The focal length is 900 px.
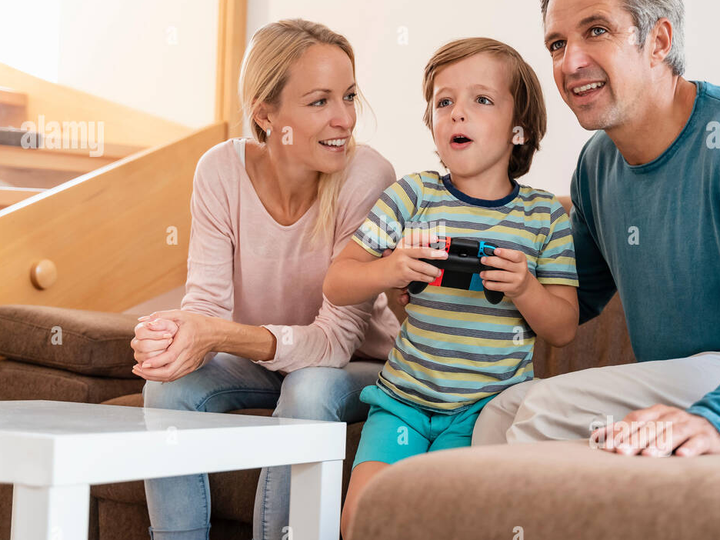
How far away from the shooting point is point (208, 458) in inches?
37.2

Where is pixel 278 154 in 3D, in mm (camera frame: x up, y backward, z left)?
(223, -1742, 157)

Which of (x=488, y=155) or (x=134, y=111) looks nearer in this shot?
(x=488, y=155)

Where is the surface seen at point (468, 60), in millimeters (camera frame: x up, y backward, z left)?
(335, -1428, -173)

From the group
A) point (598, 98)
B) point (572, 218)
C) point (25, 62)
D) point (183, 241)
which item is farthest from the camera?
point (183, 241)

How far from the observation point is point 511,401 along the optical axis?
4.24ft

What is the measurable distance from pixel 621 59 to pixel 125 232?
5.89 ft

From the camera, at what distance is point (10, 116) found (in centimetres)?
245

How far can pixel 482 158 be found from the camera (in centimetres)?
142

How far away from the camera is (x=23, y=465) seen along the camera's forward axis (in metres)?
0.80

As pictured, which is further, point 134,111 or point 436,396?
point 134,111

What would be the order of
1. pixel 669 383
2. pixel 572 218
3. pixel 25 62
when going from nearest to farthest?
pixel 669 383
pixel 572 218
pixel 25 62

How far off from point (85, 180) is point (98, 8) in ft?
1.84

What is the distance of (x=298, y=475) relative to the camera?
1125 millimetres

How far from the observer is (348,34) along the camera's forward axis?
2941 mm

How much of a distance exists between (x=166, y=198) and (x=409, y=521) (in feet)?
7.71

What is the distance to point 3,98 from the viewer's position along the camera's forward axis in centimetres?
241

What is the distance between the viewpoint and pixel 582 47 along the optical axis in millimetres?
1368

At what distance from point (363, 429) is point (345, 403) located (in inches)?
3.7

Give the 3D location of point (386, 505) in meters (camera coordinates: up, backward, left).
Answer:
(-0.18, -0.69, -0.02)

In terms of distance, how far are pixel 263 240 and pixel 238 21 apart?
1676 millimetres

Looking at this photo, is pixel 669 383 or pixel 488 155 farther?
pixel 488 155

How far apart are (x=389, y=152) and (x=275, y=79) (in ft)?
3.85
